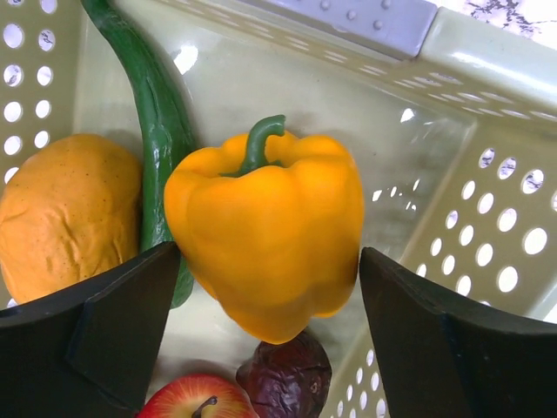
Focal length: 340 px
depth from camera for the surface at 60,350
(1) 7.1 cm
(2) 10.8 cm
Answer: 1
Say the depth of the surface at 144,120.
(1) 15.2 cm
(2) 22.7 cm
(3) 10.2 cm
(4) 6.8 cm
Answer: 1
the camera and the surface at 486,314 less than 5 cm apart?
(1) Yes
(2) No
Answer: 2
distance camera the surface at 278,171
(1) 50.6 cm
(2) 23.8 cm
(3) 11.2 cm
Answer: 3
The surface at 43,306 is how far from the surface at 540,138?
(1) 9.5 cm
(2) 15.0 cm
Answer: 2
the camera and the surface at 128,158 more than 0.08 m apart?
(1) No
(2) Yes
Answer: 2
